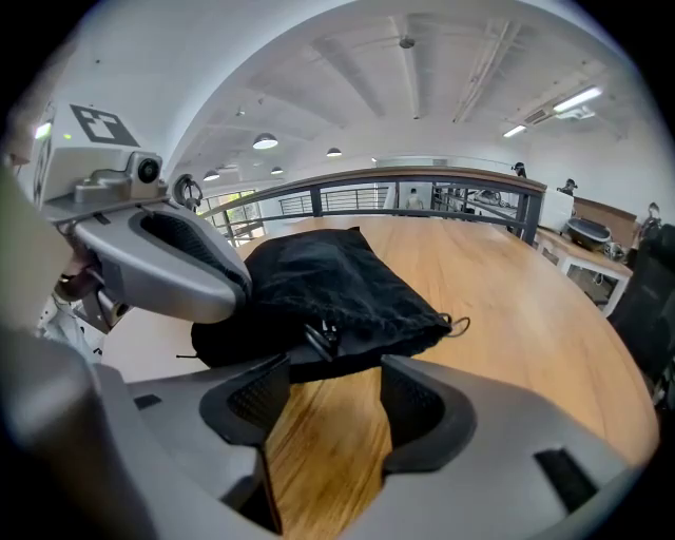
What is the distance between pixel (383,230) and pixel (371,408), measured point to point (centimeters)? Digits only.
48.3
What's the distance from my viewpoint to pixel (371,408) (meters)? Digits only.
0.094
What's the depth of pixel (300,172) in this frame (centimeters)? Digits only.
600.9
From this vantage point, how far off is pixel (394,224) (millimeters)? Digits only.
566
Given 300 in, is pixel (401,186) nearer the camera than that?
Yes.
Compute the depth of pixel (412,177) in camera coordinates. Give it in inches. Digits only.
26.4
